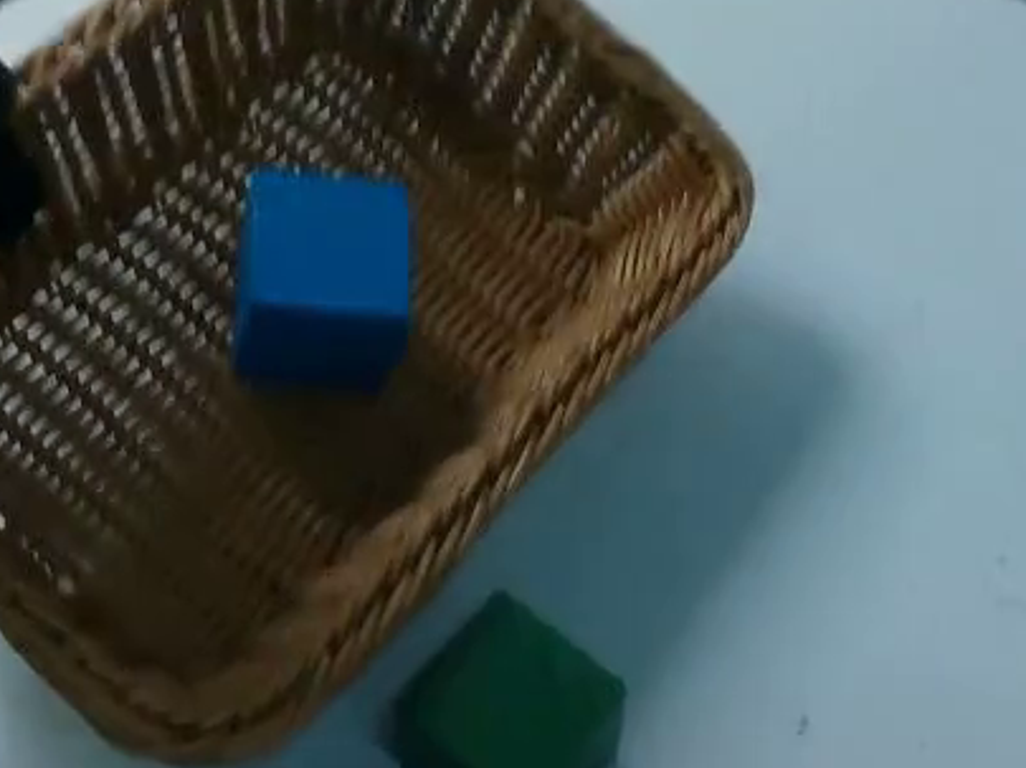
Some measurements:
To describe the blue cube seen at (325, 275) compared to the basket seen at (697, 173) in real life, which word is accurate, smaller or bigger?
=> smaller
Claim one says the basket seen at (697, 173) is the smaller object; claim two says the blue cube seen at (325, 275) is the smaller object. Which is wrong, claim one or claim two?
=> claim one
